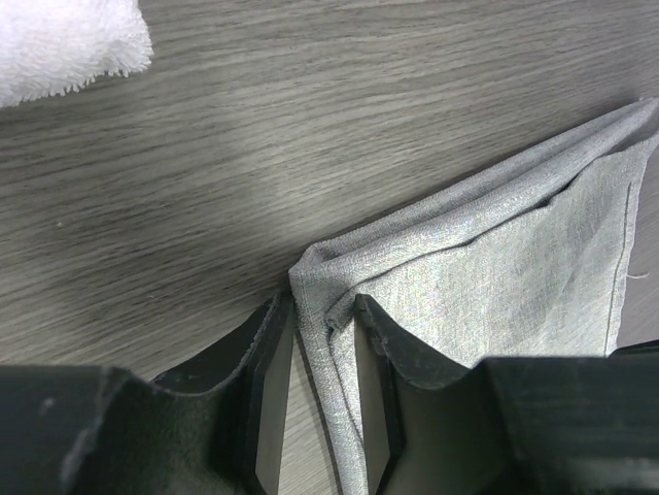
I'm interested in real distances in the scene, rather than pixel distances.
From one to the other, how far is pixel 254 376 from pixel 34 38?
0.077 meters

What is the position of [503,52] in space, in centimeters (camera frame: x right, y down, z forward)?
(7.5, -8.5, 17.3)

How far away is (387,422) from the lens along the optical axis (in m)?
0.065

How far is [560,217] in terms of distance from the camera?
0.221 m

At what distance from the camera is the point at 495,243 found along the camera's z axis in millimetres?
197

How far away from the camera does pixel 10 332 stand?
0.111 m

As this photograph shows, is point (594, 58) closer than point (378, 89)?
No

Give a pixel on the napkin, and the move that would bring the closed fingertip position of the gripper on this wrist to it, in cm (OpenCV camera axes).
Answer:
(493,268), offset (8.7, -0.9, 5.7)

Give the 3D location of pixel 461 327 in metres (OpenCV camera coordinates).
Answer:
(0.068, 0.040, 0.208)

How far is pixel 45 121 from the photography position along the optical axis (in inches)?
3.99

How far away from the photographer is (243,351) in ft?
0.288

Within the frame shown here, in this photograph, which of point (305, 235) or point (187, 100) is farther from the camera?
point (305, 235)

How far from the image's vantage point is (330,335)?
0.532 ft

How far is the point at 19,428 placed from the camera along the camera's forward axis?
3.1 centimetres

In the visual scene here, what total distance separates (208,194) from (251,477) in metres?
0.084

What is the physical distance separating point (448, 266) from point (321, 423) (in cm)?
9.2

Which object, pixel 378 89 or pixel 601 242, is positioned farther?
pixel 601 242

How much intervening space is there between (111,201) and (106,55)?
4.4 cm
